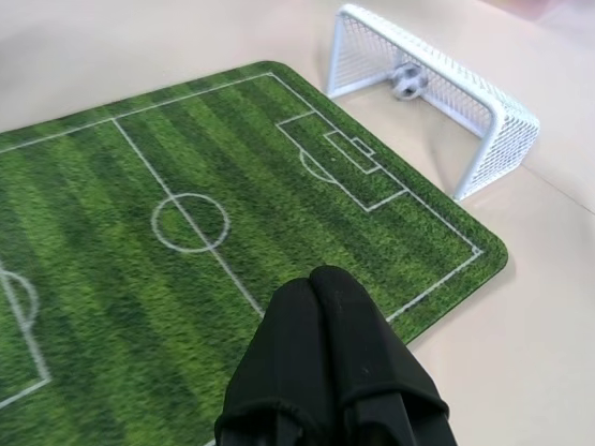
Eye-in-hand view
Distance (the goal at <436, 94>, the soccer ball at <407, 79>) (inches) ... 1.0
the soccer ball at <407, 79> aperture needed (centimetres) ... 2.3
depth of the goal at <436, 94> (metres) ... 0.287
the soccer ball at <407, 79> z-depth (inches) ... 10.9
